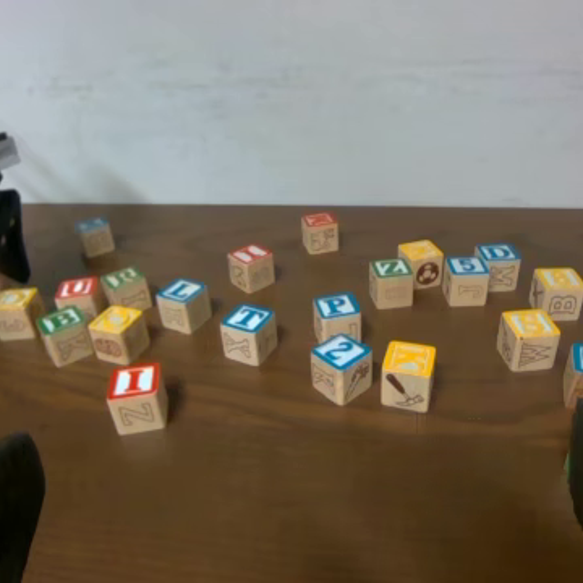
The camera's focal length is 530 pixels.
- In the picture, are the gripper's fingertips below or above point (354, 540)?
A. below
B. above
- B
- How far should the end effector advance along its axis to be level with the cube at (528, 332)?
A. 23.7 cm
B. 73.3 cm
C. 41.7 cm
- A
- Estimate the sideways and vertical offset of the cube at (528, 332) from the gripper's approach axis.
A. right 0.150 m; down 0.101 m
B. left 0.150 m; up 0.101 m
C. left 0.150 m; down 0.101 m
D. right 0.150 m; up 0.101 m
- A
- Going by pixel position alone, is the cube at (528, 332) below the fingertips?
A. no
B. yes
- A
